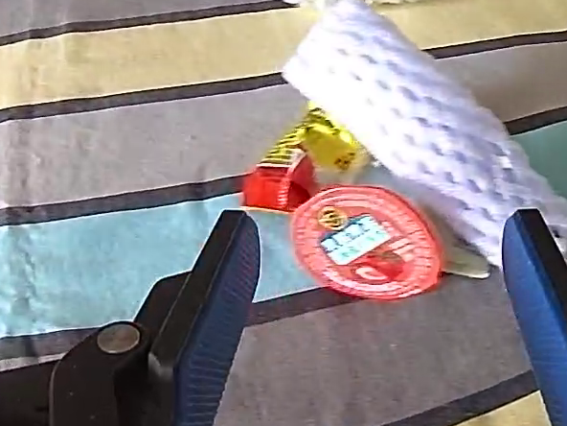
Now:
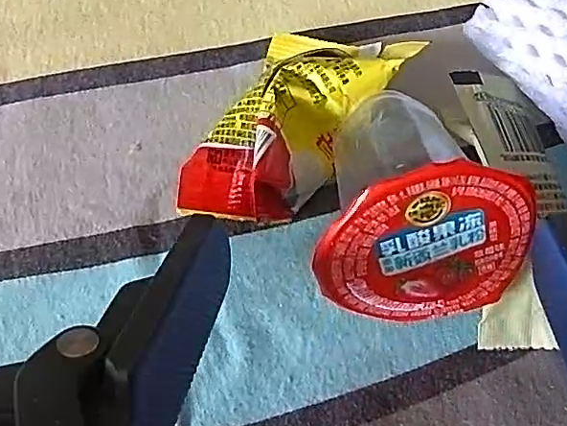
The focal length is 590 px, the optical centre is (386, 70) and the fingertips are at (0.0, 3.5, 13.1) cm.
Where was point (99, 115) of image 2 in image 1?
[166, 118]
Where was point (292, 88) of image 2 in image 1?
[317, 126]
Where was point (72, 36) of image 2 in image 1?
[145, 68]
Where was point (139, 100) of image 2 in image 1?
[193, 109]
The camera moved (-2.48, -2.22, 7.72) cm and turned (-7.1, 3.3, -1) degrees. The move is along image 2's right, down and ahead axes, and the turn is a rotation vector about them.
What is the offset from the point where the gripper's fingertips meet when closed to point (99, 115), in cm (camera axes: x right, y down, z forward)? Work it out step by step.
Match in image 1: (166, 118)
Lens distortion: large, but it has little effect on this depth
Corrected for the turn = (166, 118) rotated by (7.1, -3.3, 1) degrees = (127, 41)
Shift in y = 41 - 115 = -74 px
Pixels from centre = 41 - 70 = -29 px
Depth = (focal length * move down - pixels from centre * move ahead) / shift = (590 * (-2.22) - (-29) * 7.72) / (-74) = (-1309.8 - (-223.88)) / (-74) = -1085.92 / (-74) = 14.7 cm
Right of the camera ≈ -7.8 cm
Down from the camera ≈ 1.2 cm
Offset = (right, down, depth) - fingertips = (-7.8, 1.2, 14.7) - (0.0, 3.5, 13.1) = (-7.8, -2.3, 1.6) cm
If I closed now, would that point be between the fingertips? no
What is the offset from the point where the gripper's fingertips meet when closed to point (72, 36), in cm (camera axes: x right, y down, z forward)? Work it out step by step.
Match in image 1: (145, 68)
Lens distortion: too large to triangulate
Depth ≈ 15.9 cm
Right of the camera ≈ -9.4 cm
Down from the camera ≈ -1.0 cm
Offset = (right, down, depth) - fingertips = (-9.4, -1.0, 15.9) - (0.0, 3.5, 13.1) = (-9.4, -4.5, 2.8) cm
If I closed now, would that point be between the fingertips? no
